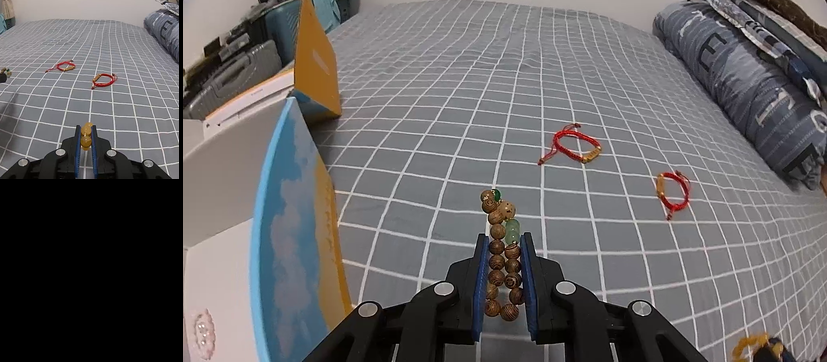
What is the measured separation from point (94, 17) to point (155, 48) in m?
0.658

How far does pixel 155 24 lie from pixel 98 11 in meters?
0.547

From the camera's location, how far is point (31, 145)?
176 millimetres

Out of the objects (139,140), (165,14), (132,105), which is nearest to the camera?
(139,140)

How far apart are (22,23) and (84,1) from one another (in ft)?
2.352

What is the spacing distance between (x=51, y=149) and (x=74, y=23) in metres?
1.045

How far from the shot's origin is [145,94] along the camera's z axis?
0.303 meters

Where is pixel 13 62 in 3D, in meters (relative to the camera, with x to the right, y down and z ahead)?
(-0.322, -0.123, 0.434)

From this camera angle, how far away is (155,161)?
161mm

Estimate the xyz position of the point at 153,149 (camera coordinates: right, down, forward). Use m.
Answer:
(0.121, 0.110, 0.182)

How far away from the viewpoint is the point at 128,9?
3.071 ft

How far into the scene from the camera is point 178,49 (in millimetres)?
530

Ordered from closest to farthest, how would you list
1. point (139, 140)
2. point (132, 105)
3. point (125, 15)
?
point (139, 140) → point (132, 105) → point (125, 15)

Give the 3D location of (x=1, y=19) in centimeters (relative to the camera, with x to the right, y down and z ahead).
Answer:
(-91.5, -77.0, 85.9)

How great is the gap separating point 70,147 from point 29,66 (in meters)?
0.405

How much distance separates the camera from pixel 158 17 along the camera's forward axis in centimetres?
73.0

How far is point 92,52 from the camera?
53.5 centimetres

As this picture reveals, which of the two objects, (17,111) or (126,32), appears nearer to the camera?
(17,111)

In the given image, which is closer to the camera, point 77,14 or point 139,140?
point 139,140

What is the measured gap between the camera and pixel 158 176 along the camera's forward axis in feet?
0.147

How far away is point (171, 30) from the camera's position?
572mm

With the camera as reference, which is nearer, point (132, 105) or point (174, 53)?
point (132, 105)

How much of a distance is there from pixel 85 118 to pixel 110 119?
0.051 m
